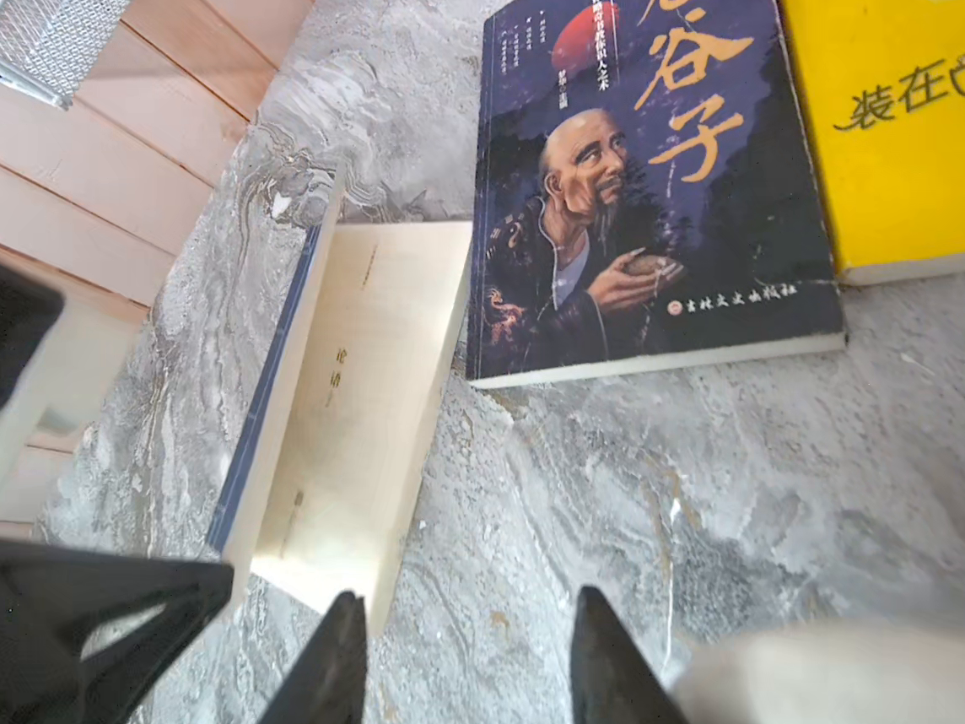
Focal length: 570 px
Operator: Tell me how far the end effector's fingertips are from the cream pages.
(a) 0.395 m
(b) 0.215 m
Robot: b
